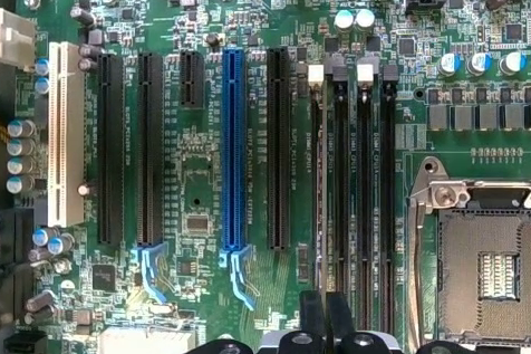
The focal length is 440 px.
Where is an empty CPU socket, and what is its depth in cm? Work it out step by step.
Position in the image: (495, 274)
Opposite edges: (499, 344), (500, 210)
Span in the image = sqrt((500 - 499)^2 + (344 - 210)^2) = 134 px
Physical span: about 5.8 cm
Distance = focal length * physical span / span in the image = 440 * 5.8 / 134 = 19.0 cm
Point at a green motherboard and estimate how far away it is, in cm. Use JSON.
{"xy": [190, 202], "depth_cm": 21.0}
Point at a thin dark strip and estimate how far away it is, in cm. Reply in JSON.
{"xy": [319, 190], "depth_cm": 19.7}
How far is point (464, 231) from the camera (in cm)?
19.2
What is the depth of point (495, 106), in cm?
18.8
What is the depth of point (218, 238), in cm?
20.8
